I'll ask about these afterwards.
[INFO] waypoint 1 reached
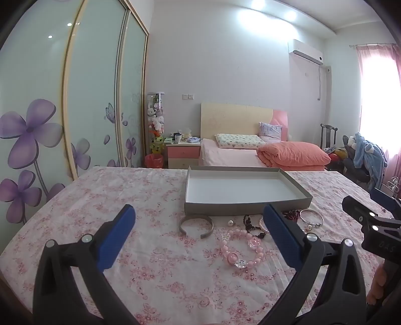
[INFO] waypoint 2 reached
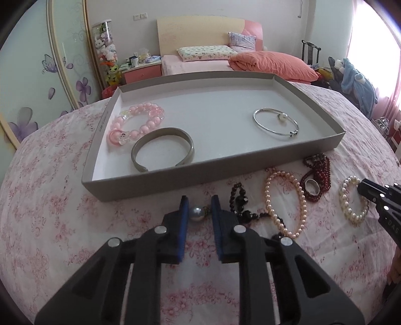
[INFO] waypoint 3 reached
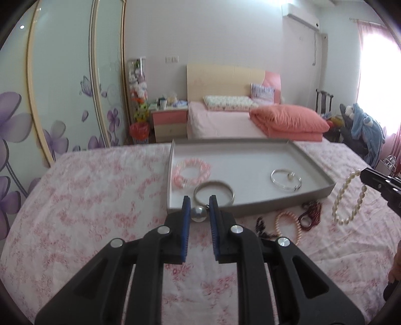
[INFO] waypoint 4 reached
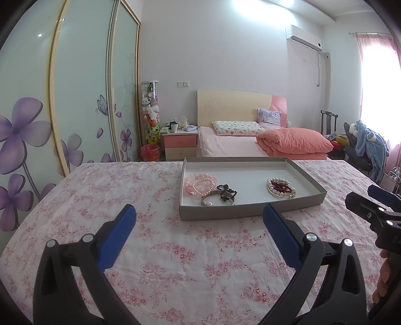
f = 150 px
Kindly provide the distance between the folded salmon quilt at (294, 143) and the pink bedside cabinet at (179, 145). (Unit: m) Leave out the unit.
1.40
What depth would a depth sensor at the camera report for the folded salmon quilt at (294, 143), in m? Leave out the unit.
1.14
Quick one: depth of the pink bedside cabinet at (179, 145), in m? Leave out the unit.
2.03
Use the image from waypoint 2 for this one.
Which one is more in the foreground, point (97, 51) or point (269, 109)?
point (269, 109)
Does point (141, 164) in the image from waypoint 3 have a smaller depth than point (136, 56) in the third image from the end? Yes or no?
Yes.
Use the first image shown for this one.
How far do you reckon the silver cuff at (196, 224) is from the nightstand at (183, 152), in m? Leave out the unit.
1.83
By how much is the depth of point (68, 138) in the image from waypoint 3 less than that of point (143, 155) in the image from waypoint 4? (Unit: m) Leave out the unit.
1.16
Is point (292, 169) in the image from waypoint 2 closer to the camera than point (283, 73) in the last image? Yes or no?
Yes.
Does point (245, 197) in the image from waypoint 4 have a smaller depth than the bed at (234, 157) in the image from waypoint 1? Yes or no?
Yes.
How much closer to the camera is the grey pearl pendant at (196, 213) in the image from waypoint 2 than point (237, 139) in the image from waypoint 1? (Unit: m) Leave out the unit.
1.89
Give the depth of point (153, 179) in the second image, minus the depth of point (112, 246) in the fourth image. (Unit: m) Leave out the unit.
0.05
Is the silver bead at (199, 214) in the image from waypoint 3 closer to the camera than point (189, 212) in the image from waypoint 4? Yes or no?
Yes.
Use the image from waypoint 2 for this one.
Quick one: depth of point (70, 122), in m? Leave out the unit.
0.23
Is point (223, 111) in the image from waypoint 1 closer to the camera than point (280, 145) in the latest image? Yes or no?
No.
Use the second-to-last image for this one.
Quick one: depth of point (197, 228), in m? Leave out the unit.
0.20
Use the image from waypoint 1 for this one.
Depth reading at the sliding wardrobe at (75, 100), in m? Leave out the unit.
0.72
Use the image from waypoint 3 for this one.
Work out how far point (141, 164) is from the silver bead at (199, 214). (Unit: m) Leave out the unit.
0.26
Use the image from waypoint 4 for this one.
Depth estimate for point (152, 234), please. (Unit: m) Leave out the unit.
0.22
